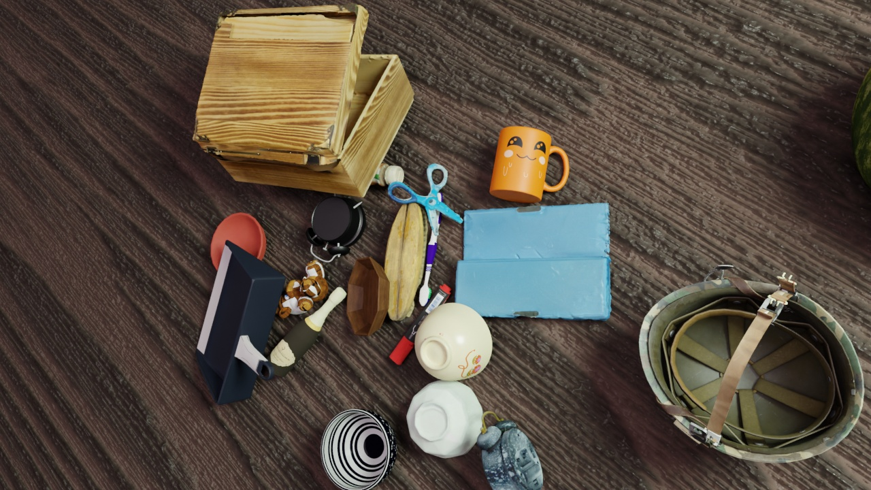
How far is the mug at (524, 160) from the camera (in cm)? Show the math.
Opposite edges: (493, 165), (569, 165)
True size ~ 11.3 cm
Apparent size = 569 - 493 = 76 px
Focal length ~ 620 px
Distance = focal length * true size / apparent size = 620 * 11.3 / 76 = 92.2 cm
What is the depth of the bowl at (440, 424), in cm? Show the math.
Opposite edges: (444, 381), (444, 458)
True size ~ 11.5 cm
Apparent size = 458 - 381 = 77 px
Distance = focal length * true size / apparent size = 620 * 11.5 / 77 = 92.6 cm
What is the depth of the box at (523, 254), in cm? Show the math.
Opposite edges: (458, 261), (610, 261)
True size ~ 22.6 cm
Apparent size = 610 - 458 = 152 px
Distance = focal length * true size / apparent size = 620 * 22.6 / 152 = 92.2 cm
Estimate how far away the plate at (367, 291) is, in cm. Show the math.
Opposite edges: (368, 256), (366, 336)
True size ~ 12.7 cm
Apparent size = sqrt((368 - 366)**2 + (336 - 256)**2) = 80 px
Distance = focal length * true size / apparent size = 620 * 12.7 / 80 = 98.4 cm
